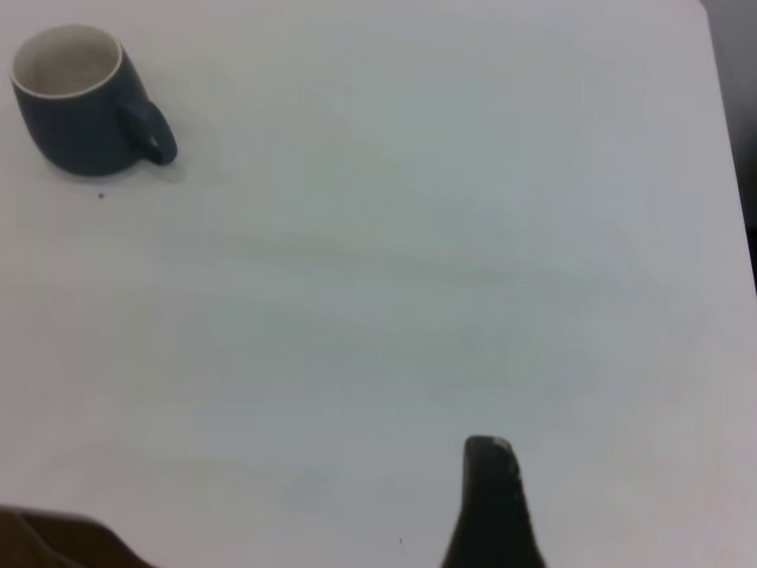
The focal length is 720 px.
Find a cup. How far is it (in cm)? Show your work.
Position in the image: (92, 121)
Endpoints: (34, 139), (137, 78)
Apparent span = √((137 - 34)² + (139 - 78)²) = 120 px
Real span ≈ 9.1 cm
Distance from the camera = focal length × real span / apparent span = 720 × 9.1 / 120 = 54.6 cm
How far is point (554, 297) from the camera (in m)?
0.54
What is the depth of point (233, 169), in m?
0.59
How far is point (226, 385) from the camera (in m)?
0.50
